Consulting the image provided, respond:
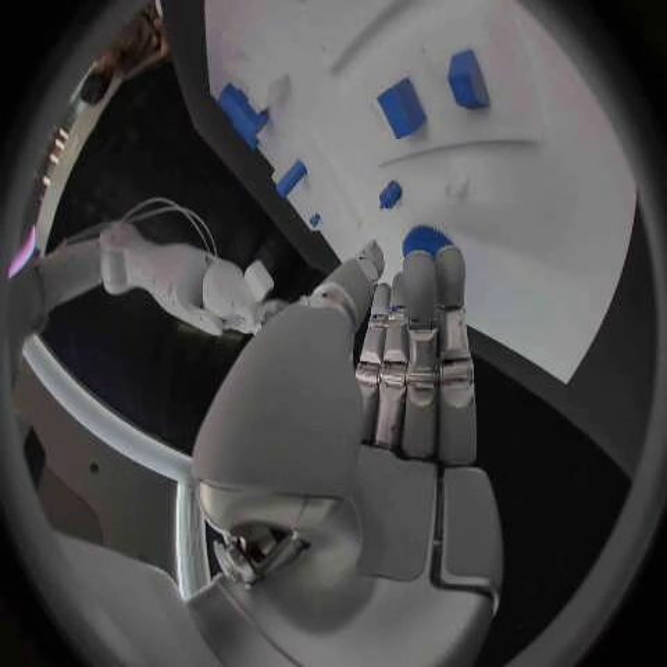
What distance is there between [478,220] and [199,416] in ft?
5.980

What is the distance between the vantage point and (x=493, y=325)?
0.146 meters

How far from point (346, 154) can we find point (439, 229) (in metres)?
0.092

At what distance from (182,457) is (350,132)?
7.237 feet

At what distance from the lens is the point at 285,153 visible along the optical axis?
0.627 ft

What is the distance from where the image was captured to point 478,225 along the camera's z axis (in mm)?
96

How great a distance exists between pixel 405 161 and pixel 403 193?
25 mm

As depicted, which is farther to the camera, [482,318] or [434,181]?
[482,318]

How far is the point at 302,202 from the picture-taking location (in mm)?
263

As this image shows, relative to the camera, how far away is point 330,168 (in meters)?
0.164

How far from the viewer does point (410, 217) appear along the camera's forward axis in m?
0.143

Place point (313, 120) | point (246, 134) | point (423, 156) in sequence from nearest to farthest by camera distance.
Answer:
point (423, 156), point (313, 120), point (246, 134)

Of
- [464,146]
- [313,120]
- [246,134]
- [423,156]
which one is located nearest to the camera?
[464,146]

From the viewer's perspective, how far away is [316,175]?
0.189 m

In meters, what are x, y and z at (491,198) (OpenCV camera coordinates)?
(0.087, -0.061, 0.075)

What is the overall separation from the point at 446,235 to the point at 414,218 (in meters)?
0.029

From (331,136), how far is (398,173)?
0.063 m

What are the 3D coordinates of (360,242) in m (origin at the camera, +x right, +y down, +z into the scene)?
(0.032, -0.098, 0.243)

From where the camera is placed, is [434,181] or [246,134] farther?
[246,134]

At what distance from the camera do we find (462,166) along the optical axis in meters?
0.076

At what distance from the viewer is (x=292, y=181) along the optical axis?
0.169 m

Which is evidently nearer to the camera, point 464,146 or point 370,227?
point 464,146

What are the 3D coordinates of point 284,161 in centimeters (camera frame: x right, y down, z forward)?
(-6.9, -18.2, 20.8)
